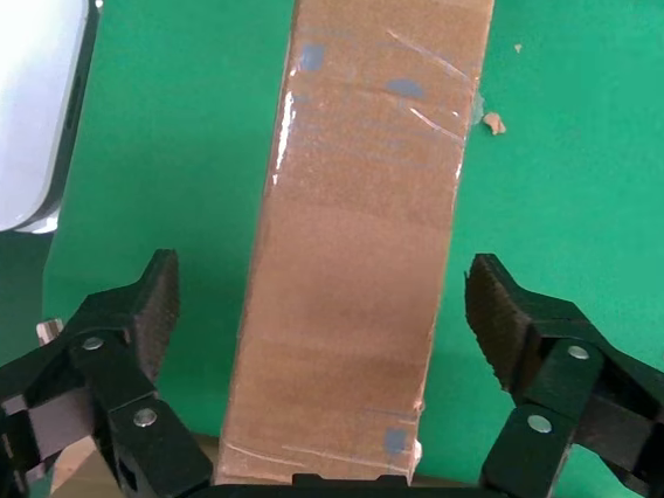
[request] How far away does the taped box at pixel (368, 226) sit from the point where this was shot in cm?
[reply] 14.5 centimetres
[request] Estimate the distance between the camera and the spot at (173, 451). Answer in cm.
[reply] 7.6 centimetres
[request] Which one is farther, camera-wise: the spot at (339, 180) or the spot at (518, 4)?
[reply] the spot at (518, 4)
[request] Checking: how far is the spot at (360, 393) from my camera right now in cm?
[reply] 14.3 centimetres
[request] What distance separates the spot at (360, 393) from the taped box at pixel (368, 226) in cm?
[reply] 4.7 centimetres
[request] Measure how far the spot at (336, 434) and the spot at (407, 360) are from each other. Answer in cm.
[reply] 2.9 centimetres
